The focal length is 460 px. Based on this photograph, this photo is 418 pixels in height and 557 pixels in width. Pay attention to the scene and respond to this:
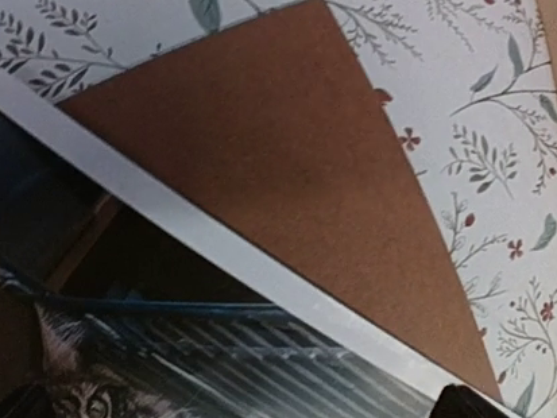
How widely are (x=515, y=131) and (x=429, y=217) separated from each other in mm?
83

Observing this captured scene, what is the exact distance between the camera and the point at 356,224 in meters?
0.22

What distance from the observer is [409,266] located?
22.4 cm

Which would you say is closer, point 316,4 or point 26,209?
point 26,209

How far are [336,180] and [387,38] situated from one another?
3.28 inches

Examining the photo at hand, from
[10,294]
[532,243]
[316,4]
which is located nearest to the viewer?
[10,294]

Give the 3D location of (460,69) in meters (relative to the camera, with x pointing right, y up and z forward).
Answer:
(0.104, 0.077, 0.239)

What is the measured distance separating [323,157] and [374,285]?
67 millimetres

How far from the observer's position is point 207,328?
0.654 ft

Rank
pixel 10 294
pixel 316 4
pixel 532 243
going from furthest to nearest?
pixel 532 243
pixel 316 4
pixel 10 294

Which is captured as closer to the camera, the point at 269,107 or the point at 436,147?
the point at 269,107

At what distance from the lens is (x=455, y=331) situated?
229mm

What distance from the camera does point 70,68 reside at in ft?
0.63

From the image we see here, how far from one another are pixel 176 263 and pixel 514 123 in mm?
205

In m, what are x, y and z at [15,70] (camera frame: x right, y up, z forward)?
(-0.124, 0.065, 0.185)

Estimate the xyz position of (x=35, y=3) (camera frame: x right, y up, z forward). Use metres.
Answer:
(-0.118, 0.101, 0.188)

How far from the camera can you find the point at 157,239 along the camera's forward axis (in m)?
0.20

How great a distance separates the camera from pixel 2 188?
0.18 metres

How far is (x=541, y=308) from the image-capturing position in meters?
0.25

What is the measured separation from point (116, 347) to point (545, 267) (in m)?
0.24

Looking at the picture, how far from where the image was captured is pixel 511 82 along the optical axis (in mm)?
248

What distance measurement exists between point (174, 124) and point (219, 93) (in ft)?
0.08

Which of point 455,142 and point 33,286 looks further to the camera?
point 455,142
